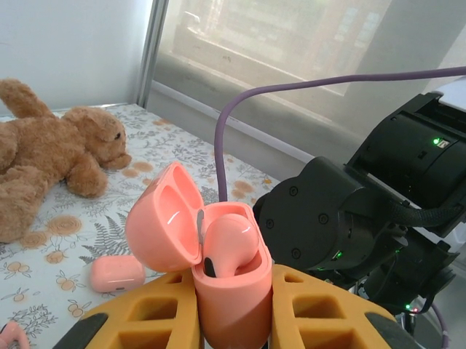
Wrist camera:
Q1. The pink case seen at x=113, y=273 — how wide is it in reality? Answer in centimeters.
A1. 4.1 cm

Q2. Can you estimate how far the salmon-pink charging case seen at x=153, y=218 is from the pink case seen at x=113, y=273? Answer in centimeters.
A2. 29.6 cm

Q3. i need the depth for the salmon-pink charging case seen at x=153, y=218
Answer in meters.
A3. 0.065 m

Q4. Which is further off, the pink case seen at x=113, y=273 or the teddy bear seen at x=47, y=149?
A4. the teddy bear

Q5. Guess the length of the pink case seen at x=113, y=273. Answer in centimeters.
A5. 5.8 cm

